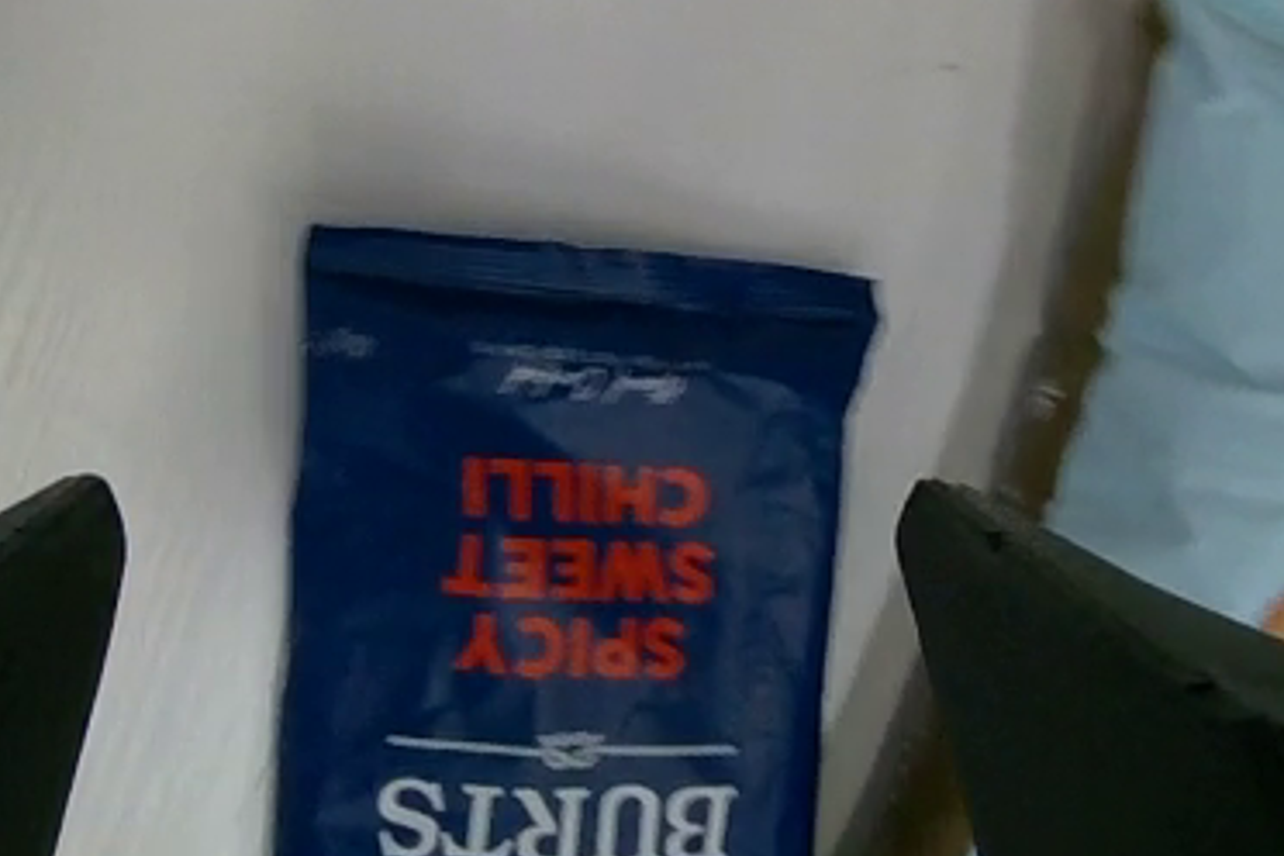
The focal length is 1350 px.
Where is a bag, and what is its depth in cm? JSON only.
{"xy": [567, 505], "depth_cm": 29.1}
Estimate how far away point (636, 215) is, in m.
0.32
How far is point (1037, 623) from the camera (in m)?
0.11
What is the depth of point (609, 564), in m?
0.29
